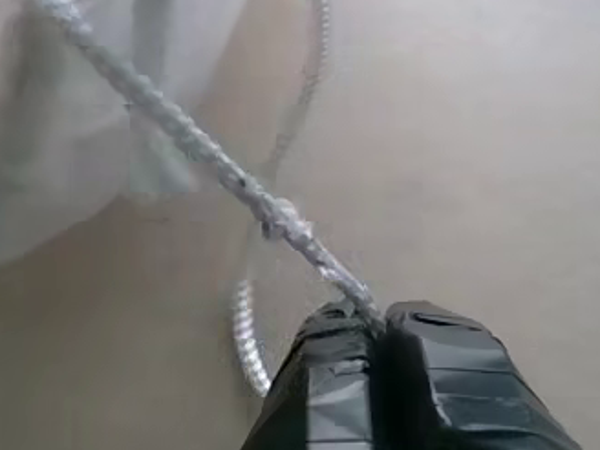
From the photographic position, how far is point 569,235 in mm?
142

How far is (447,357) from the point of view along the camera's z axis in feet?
0.244

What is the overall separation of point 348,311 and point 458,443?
1.22 inches

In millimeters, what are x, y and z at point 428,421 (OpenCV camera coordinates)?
(12, 18, 66)

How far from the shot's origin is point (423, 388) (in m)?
0.070

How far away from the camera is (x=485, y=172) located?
0.153 metres

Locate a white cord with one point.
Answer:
(189,143)

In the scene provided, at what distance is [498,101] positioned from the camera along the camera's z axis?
16.6 centimetres

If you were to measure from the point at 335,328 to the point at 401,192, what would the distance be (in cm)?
6.9

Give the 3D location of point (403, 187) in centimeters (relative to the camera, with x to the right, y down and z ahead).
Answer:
(2.1, -0.8, 15.0)

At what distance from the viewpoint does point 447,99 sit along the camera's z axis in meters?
0.167

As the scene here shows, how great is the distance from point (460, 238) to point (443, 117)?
0.110ft

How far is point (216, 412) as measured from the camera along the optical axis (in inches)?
4.72

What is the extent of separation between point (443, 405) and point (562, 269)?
7.9cm

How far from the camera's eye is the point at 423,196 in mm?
148
